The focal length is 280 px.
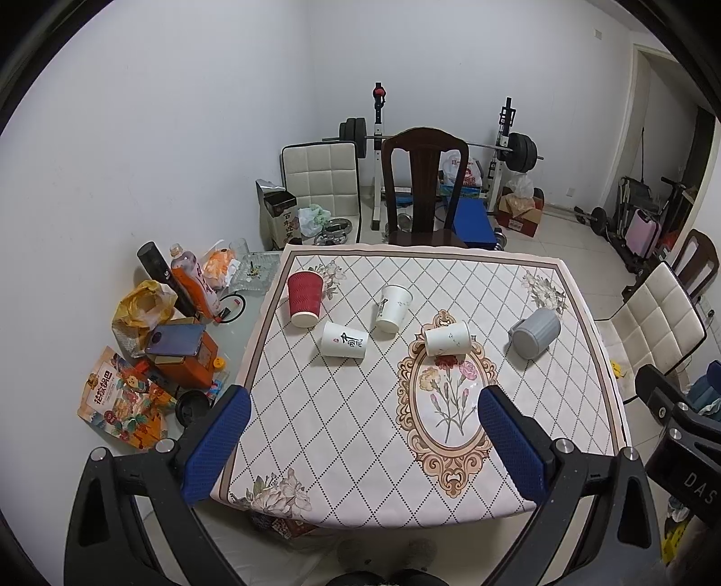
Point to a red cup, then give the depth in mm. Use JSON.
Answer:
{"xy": [305, 298], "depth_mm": 594}

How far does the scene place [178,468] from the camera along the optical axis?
63 millimetres

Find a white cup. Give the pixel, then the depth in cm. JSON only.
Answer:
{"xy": [447, 338], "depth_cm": 51.8}

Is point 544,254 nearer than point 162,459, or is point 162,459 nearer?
point 162,459

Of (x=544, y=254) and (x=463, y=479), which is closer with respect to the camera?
(x=463, y=479)

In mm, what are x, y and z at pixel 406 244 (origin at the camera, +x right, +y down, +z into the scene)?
(220, -307, 1345)

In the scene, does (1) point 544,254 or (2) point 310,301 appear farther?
(1) point 544,254

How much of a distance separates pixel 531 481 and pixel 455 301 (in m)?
0.612

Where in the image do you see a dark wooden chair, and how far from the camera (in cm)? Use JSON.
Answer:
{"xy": [424, 189], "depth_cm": 122.2}

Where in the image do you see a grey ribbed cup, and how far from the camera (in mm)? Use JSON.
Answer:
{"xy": [535, 332], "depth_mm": 489}

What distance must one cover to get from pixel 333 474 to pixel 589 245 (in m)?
2.819

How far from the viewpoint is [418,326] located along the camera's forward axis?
1.998ft

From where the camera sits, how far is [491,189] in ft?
6.565

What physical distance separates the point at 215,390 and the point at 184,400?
0.081m

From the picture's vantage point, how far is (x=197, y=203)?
0.691 m

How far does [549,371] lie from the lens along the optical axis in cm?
50.8

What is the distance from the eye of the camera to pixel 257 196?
1.089 meters

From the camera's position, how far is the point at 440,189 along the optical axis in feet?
6.465

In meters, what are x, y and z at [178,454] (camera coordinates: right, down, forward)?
(-0.061, 0.049, 0.067)

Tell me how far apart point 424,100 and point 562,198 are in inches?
67.77

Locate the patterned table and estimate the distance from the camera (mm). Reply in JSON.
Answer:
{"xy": [361, 442], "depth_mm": 452}

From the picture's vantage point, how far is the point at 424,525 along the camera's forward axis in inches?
13.63
